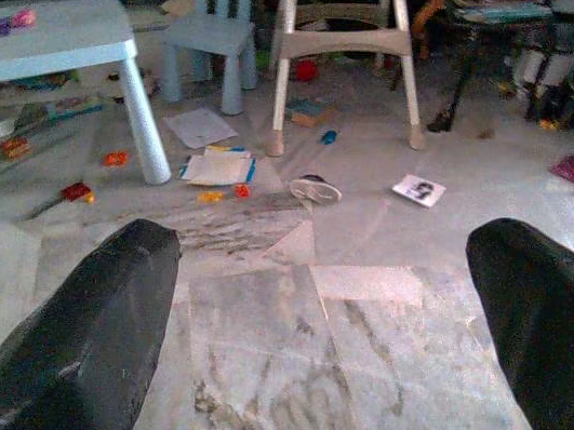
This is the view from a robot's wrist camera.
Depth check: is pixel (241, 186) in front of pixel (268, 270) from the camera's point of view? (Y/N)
N

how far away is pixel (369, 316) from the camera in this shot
98 cm

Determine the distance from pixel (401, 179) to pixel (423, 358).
62 cm

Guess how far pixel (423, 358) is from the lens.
91 cm

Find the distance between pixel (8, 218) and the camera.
124 cm

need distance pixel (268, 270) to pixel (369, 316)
27 cm

